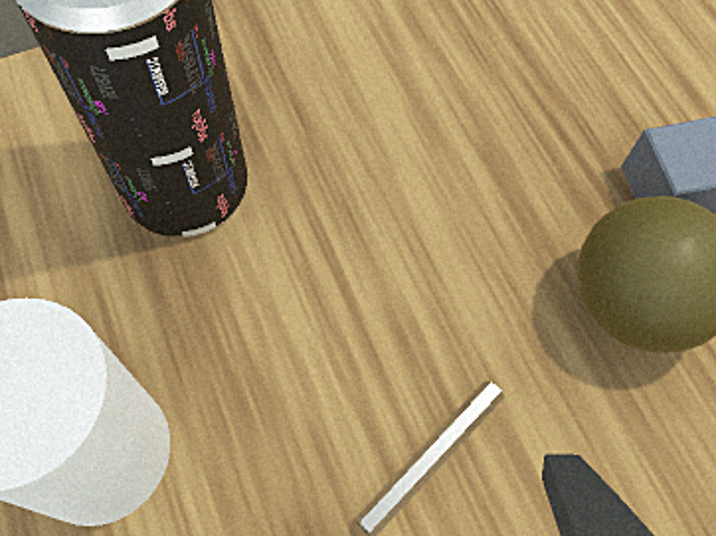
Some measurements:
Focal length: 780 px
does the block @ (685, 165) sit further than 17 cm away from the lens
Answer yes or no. yes
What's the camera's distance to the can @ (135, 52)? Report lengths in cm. 20.9 cm
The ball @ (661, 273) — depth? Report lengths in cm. 25.9 cm
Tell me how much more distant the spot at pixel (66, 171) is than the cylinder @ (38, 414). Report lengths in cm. 12.7 cm
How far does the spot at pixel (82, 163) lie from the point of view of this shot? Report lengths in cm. 33.2 cm
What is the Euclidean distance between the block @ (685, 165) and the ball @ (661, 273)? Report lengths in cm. 6.6 cm
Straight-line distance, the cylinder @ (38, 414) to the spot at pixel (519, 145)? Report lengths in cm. 22.5 cm
